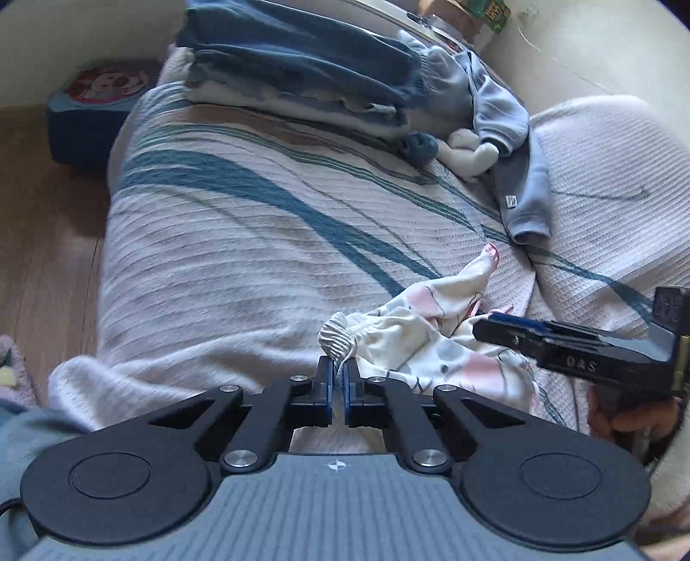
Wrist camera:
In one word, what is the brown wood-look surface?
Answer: Floor
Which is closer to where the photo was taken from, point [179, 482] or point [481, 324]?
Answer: point [179, 482]
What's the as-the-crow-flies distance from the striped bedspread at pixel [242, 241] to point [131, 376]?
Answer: about 12.9 cm
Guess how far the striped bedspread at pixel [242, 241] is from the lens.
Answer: about 23.9 cm
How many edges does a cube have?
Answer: Twelve edges
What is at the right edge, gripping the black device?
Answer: A person's hand
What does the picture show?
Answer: A robot gripper is held over a light striped cover with clothes lying on it, while a hand holds another black device at the right.
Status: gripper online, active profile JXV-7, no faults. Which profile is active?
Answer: JXV-7
